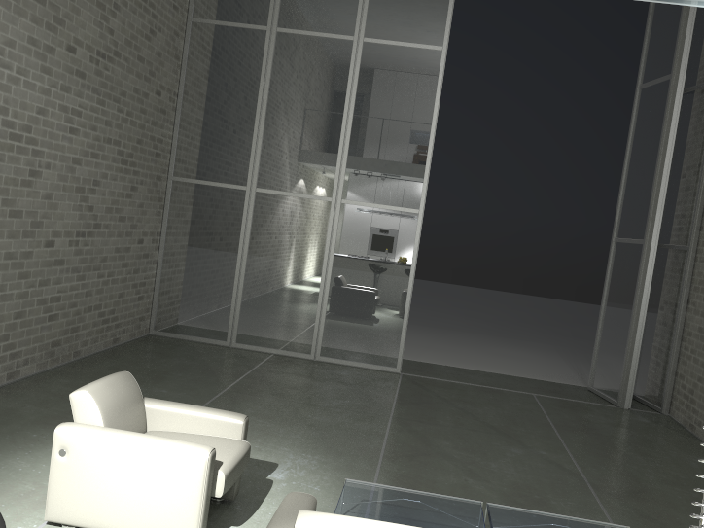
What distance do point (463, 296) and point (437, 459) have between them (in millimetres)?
19793

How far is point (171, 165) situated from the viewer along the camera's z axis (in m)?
10.8

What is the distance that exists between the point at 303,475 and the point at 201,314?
5.27m

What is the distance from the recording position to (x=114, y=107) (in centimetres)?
884

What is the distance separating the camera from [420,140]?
34.6 ft

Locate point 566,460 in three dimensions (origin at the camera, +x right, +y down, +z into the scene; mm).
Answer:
(1843, 1690, 7414)

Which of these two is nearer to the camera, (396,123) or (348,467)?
(348,467)

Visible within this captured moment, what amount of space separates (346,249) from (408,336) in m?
4.16

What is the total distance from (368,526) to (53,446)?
2055mm

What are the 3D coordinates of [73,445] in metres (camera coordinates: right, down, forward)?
(-1.42, 0.93, 4.35)

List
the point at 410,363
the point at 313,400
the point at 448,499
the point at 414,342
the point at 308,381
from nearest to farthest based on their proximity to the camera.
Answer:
the point at 448,499 → the point at 313,400 → the point at 308,381 → the point at 410,363 → the point at 414,342

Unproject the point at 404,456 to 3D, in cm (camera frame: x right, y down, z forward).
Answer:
(41, 152, 679)

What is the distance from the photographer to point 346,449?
675cm

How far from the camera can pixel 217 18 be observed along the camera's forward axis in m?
10.7

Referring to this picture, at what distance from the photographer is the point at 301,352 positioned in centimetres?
1078

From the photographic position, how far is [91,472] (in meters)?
4.34

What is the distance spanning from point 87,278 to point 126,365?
3.20 ft

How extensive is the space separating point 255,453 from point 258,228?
16.0 feet

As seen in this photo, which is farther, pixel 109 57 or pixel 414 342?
pixel 414 342

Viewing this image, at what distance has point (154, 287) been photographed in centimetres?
1093

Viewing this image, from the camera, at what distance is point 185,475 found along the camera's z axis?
4296mm

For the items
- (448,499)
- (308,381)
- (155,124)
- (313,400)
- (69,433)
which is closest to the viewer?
(69,433)

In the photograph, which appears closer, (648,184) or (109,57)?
(109,57)
